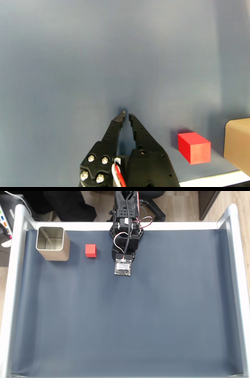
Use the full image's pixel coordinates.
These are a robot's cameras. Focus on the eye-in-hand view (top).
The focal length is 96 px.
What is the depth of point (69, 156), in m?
0.16
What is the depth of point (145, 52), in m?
0.15
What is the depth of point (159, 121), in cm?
15.7
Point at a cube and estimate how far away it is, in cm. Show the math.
Location: (194, 147)
Edge pixels: (193, 132), (195, 164)
Span in pixels = sqrt((195 - 193)^2 + (164 - 132)^2) = 32 px
Actual span ≈ 4.5 cm
Distance = focal length * actual span / span in pixels = 96 * 4.5 / 32 = 13.5 cm
